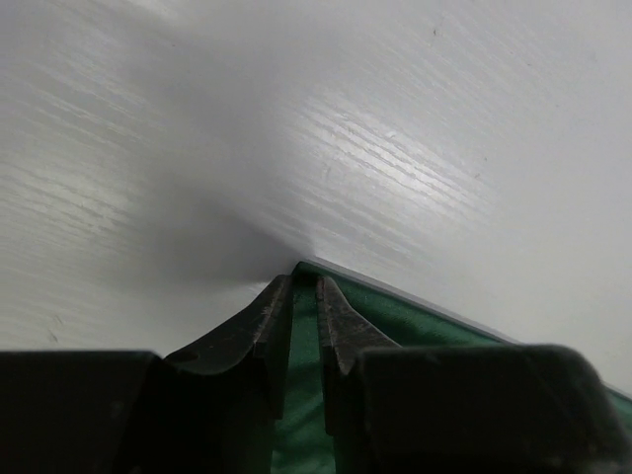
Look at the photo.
Input: Which one is deeper in the image, pixel (x=378, y=293) or pixel (x=54, y=208)?
1: pixel (x=378, y=293)
2: pixel (x=54, y=208)
Output: 1
Input: Quick one: depth of pixel (x=185, y=184)?
1: 7 cm
2: 4 cm
3: 13 cm
4: 23 cm
Output: 3
Input: Camera distance of pixel (x=137, y=225)?
1: 28 cm
2: 3 cm
3: 6 cm
4: 13 cm
Output: 4
Input: What's the z-distance of pixel (x=459, y=197) from the camera?
1: 16 cm
2: 8 cm
Output: 1
Input: what is distance between pixel (x=185, y=184) and pixel (x=54, y=208)
1: 6 cm
2: 3 cm
3: 10 cm
4: 4 cm
Output: 4
